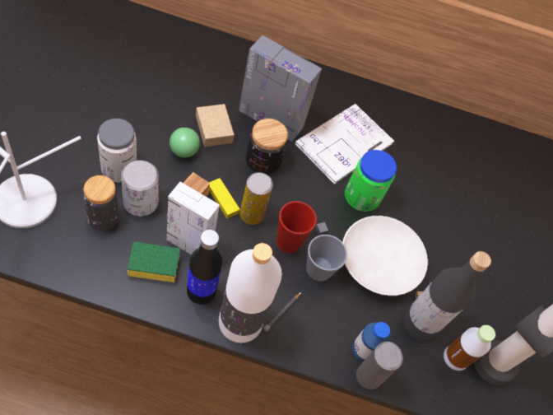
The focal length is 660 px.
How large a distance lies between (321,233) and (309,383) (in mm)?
806

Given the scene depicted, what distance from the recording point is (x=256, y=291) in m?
1.09

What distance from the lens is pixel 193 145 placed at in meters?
1.45

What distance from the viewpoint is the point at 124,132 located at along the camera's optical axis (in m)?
1.34

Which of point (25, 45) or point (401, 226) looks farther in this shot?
point (25, 45)

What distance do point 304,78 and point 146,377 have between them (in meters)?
1.10

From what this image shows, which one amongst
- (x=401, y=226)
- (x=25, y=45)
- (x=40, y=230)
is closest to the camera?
(x=40, y=230)

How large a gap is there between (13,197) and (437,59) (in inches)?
40.01

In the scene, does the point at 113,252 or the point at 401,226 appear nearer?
the point at 113,252

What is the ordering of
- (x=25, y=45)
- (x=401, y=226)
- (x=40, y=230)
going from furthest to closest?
(x=25, y=45) > (x=401, y=226) > (x=40, y=230)

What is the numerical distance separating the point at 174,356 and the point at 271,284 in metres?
1.06

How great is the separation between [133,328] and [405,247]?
100.4cm

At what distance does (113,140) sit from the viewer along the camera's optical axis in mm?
1324

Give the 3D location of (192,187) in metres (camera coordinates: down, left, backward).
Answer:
(-0.043, 0.178, -1.404)

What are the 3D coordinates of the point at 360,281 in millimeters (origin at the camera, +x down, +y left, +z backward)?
(154, -176, -1381)

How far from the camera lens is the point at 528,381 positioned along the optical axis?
135.1 cm

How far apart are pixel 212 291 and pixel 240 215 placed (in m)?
0.21

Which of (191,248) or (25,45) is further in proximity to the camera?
(25,45)

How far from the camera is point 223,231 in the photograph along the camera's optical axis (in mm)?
1413

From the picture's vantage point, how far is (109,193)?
1.28m

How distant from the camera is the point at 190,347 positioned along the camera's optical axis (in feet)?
6.79

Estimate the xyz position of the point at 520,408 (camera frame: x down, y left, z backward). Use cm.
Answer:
(40.1, -48.6, -131.9)

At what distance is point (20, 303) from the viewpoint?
2055mm
